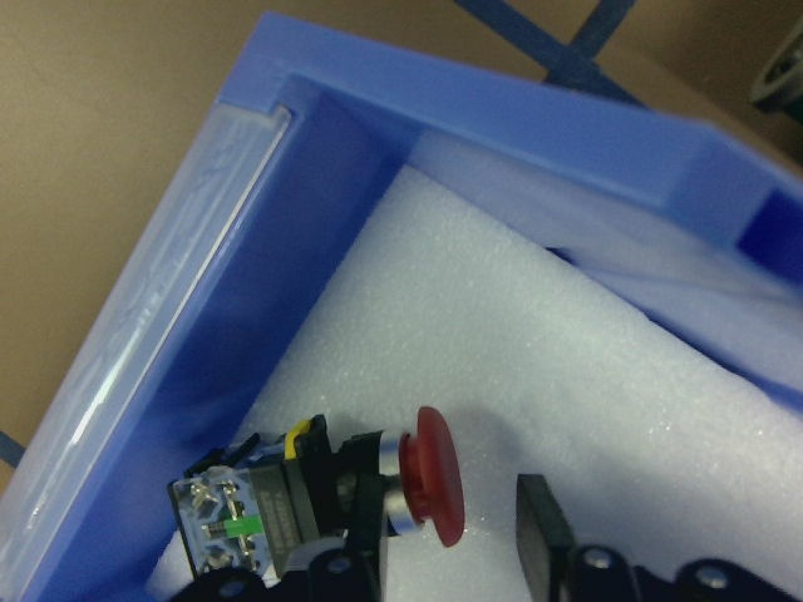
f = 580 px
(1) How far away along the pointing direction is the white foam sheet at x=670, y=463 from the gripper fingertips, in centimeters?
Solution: 2.4 cm
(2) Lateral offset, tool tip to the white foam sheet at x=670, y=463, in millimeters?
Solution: 71 mm to the right
